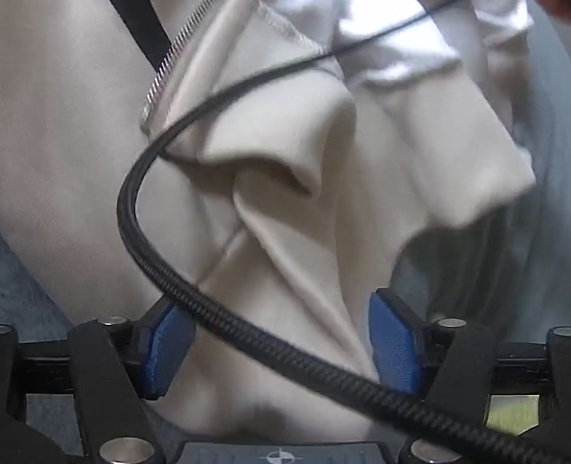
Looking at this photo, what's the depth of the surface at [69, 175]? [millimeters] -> 178 mm or so.
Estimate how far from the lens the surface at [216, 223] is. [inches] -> About 8.6 in.
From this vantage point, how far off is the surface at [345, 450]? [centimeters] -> I'd say 6.6 cm.
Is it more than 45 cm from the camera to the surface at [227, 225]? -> no
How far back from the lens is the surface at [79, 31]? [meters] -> Its depth is about 0.175 m.
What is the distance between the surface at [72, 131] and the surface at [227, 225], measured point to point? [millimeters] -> 76 mm
